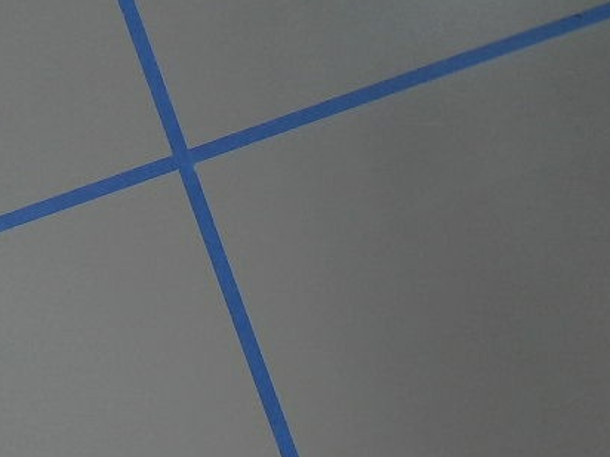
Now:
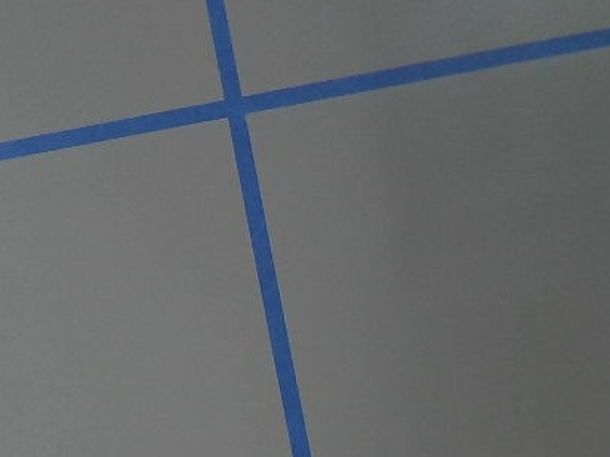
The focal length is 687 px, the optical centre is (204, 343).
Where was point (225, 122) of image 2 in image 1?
[176, 173]
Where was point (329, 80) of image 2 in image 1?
[261, 124]
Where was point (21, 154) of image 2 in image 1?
[1, 229]
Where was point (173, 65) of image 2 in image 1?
[124, 132]
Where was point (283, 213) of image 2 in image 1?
[239, 245]
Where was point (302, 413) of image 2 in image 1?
[284, 420]
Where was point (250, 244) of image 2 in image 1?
[215, 277]
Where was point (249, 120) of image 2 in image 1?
[198, 169]
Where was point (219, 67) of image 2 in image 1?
[164, 127]
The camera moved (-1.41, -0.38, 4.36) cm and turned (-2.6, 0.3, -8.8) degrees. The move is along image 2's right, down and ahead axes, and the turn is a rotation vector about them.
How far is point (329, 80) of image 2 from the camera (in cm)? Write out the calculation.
Match in image 1: (261, 124)
Lens distortion: small
With the camera's turn undone = (261, 124) rotated by (2.6, -0.3, 8.8) degrees = (294, 101)
Disparity in x = 294 - 329 = -35 px
Pixels from centre = 294 - 204 = 90 px
Depth = (focal length × move right - pixels from centre × move ahead) / disparity = (687 × (-1.41) - 90 × 4.36) / (-35) = (-968.67 - 392.4) / (-35) = -1361.07 / (-35) = 38.9 cm
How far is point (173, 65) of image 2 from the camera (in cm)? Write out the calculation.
Match in image 1: (124, 132)
Lens distortion: small
With the camera's turn undone = (124, 132) rotated by (2.6, -0.3, 8.8) degrees = (155, 87)
Disparity in y = 87 - 65 = 22 px
Pixels from centre = 87 - 343 = -256 px
Depth = (focal length × move down - pixels from centre × move ahead) / disparity = (687 × (-0.38) - (-256) × 4.36) / 22 = (-261.06 - (-1116.16)) / 22 = 855.1 / 22 = 38.9 cm
